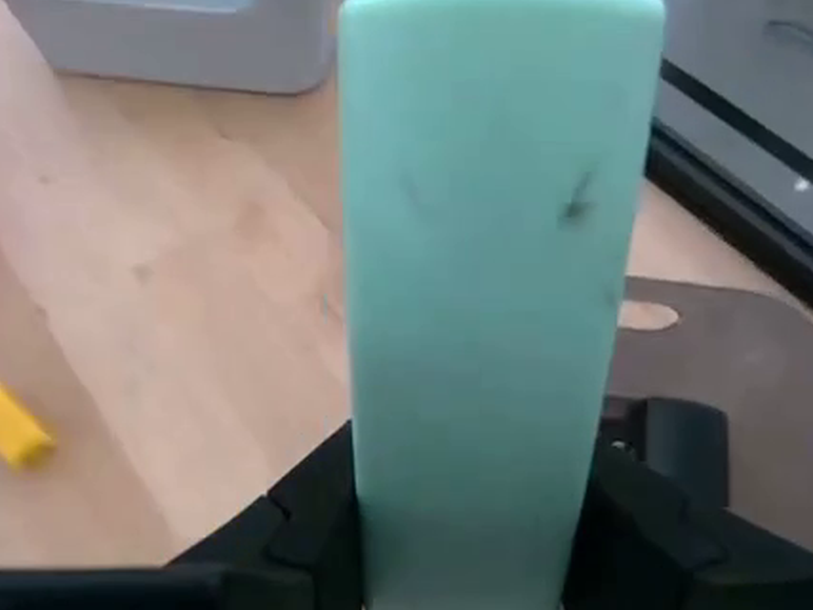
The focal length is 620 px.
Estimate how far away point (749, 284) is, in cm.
30.6
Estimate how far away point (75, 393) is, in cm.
27.8
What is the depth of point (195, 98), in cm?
36.5
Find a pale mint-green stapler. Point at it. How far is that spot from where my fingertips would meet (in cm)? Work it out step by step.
Where the fingertips would meet: pixel (449, 442), depth ≈ 10.9 cm
Pale mint-green stapler: pixel (488, 275), depth ≈ 5.4 cm
Ahead = object depth - fingertip depth = 5.4 - 10.9 = -5.5 cm
Right of the fingertips ≈ -0.2 cm
Down from the fingertips ≈ -2.4 cm
Straight-line distance = sqrt(ahead^2 + right^2 + down^2) = sqrt((-5.5)^2 + (-0.2)^2 + (-2.4)^2) = 6.0 cm
